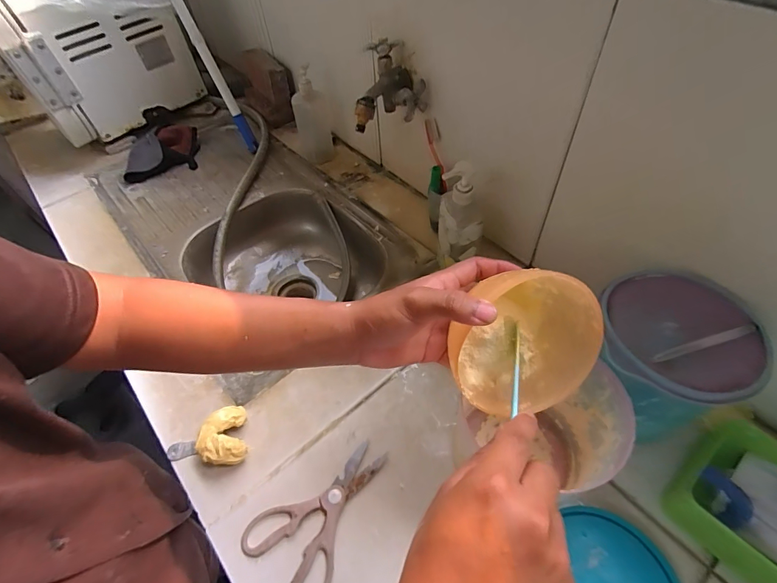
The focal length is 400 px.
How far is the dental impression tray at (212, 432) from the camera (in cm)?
51.9
